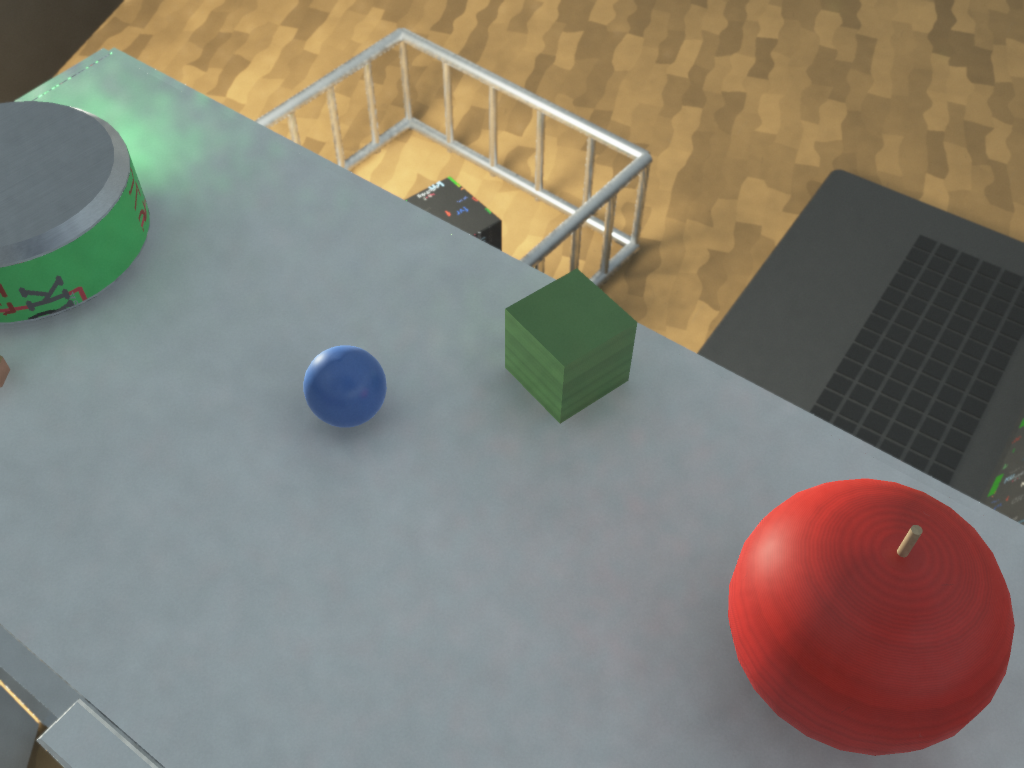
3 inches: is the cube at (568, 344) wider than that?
Nope.
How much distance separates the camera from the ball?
12.3 inches.
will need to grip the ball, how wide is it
1.0 inches.
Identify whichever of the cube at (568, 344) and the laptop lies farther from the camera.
The laptop.
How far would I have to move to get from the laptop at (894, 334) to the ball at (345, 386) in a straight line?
25.5 inches.
